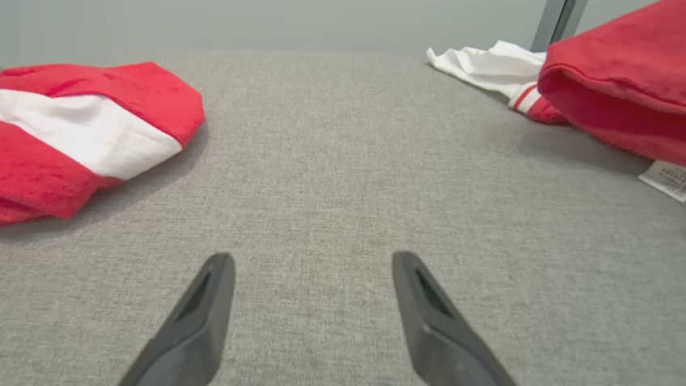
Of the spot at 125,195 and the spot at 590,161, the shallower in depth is the spot at 125,195.
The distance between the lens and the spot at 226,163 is 23.0 centimeters.
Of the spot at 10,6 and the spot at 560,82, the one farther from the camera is the spot at 10,6.
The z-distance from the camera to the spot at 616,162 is 24.2 centimeters.
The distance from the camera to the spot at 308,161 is 23.3 centimeters.
